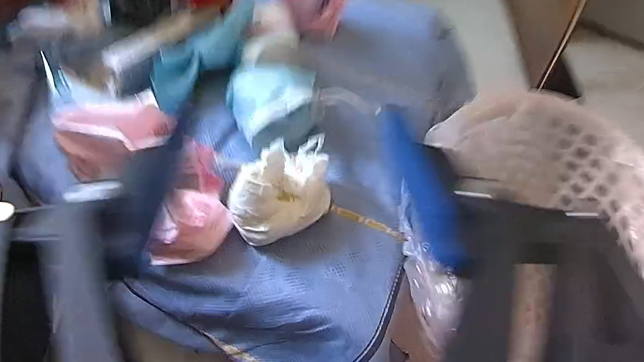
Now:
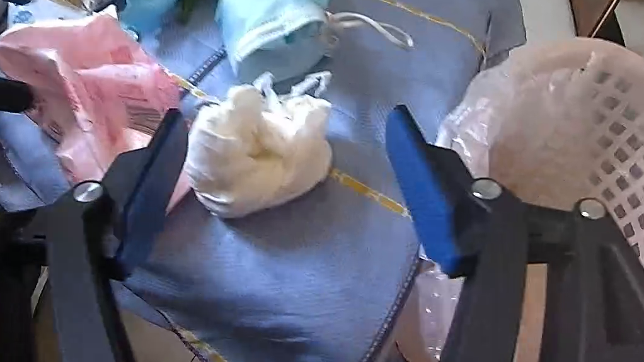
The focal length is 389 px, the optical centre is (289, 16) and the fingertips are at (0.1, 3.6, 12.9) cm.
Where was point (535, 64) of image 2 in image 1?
[477, 115]
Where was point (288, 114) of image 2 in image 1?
[298, 167]
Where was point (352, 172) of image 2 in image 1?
[346, 206]
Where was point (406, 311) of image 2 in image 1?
[399, 304]
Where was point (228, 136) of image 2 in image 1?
[266, 183]
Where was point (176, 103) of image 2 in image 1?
[211, 166]
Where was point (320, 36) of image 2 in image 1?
[311, 110]
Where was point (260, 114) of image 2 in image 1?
[282, 169]
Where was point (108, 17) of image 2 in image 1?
[148, 101]
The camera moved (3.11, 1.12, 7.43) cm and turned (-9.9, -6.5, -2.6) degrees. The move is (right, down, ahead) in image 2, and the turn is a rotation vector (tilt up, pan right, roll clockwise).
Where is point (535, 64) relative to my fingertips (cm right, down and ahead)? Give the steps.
Same point in image 1: (477, 115)
Lens distortion: too large to triangulate
Depth ≈ 19.1 cm
Right of the camera ≈ 14.2 cm
Down from the camera ≈ 2.8 cm
Offset = (right, down, depth) - fingertips = (14.2, 2.8, 19.1) - (0.1, 3.6, 12.9) = (14.1, -0.8, 6.2) cm
Would closing now pinch that exact spot? no
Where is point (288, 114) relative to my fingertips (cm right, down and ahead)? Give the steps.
Same point in image 1: (298, 167)
Lens distortion: small
With the camera's turn undone = (298, 167) rotated by (9.9, 6.5, 2.6) degrees = (336, 96)
Parallax in x = 336 - 288 = 48 px
Pixels from centre = 336 - 289 = 47 px
Depth = (focal length × move right - pixels from centre × move ahead) / parallax = (389 × 3.11 - 47 × 7.43) / 48 = (1209.79 - 349.21) / 48 = 860.58 / 48 = 17.9 cm
Right of the camera = (x - centre x) × depth / focal length = (288 - 289) × 17.9 / 389 = 0.0 cm
Down from the camera = (y - centre y) × depth / focal length = (114 - 16) × 17.9 / 389 = 4.5 cm
Offset = (right, down, depth) - fingertips = (0.0, 4.5, 17.9) - (0.1, 3.6, 12.9) = (-0.1, 0.9, 5.0) cm
Would closing now pinch that exact spot? no
